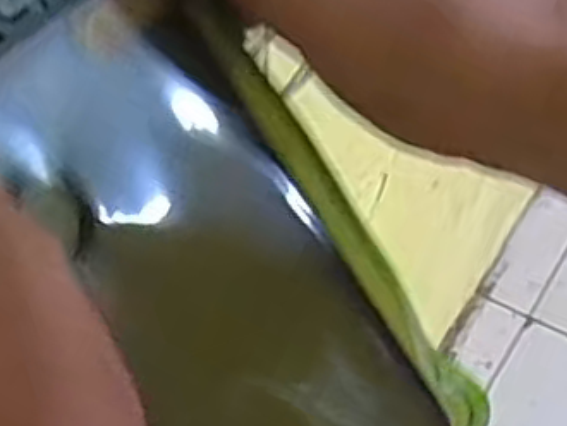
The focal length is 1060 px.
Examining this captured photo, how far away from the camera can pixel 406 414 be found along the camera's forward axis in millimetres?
292

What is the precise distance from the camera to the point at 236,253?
0.876 ft

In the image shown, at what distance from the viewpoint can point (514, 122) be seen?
10.02 inches

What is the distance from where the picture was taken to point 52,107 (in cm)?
23.4

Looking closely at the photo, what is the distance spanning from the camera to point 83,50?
237 millimetres

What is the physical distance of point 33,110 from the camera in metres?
0.23

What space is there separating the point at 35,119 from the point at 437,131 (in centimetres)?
9.7

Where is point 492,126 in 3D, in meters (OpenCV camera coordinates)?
(0.050, -0.021, 0.257)

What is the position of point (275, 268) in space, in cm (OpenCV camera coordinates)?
(-0.2, 1.4, 27.3)

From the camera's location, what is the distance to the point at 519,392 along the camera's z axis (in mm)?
1382

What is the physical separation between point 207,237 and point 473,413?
10.4cm

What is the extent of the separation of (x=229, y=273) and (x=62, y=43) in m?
0.07

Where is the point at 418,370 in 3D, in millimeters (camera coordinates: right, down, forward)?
(38, 44, 296)

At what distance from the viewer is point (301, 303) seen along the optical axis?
278mm

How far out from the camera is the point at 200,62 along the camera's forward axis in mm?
258
